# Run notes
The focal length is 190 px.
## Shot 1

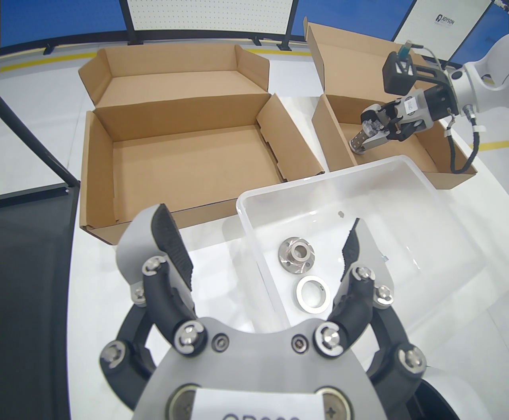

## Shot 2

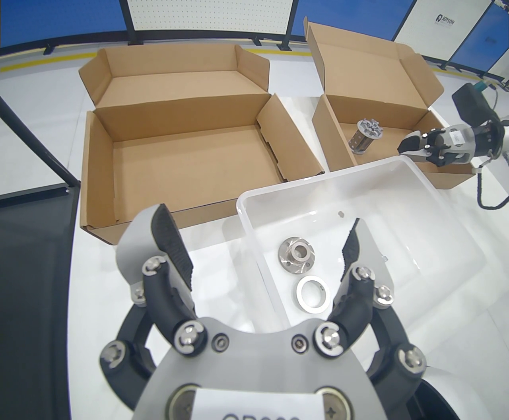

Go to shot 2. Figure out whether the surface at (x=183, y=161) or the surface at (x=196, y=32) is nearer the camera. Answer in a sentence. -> Comparing the surface at (x=196, y=32) with the surface at (x=183, y=161), the nearer to the camera is the surface at (x=183, y=161).
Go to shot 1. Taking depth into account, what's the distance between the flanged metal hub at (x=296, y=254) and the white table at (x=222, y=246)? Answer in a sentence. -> The distance from the flanged metal hub at (x=296, y=254) to the white table at (x=222, y=246) is 0.117 m.
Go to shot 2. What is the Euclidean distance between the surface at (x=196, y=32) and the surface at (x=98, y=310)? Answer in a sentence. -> The straight-line distance between the surface at (x=196, y=32) and the surface at (x=98, y=310) is 2.045 m.
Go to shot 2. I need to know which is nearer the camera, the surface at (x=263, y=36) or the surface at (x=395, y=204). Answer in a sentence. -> Of the surface at (x=263, y=36) and the surface at (x=395, y=204), nearest the camera position is the surface at (x=395, y=204).
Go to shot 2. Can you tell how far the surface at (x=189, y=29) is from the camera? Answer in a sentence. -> Seen from the camera, the surface at (x=189, y=29) lies at a depth of 1.451 m.
